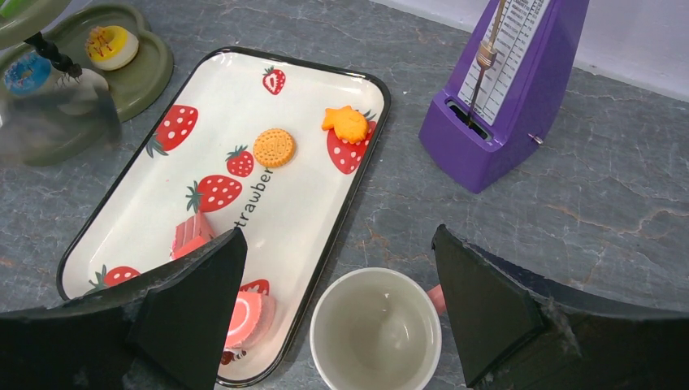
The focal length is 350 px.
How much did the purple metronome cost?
Can't tell from the photo.
Please report the distance between the lens and point x=541, y=205. Tell me briefly.
Depth: 34 cm.
Compute the depth of the round pink mug near x=376, y=333 in camera coordinates. Tell me briefly.
Depth: 28 cm.
Point x=587, y=136: how much farther than point x=553, y=321? Tell me briefly.
It's 30 cm farther away.
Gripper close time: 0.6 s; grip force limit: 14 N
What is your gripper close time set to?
My gripper close time is set to 0.6 s.
Taking point x=569, y=296 as the closer one, how much farther is point x=593, y=250? Tell me briefly.
Around 24 cm, I think.
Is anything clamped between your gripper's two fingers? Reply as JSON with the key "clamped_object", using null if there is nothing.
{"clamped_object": null}
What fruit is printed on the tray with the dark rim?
Red strawberries
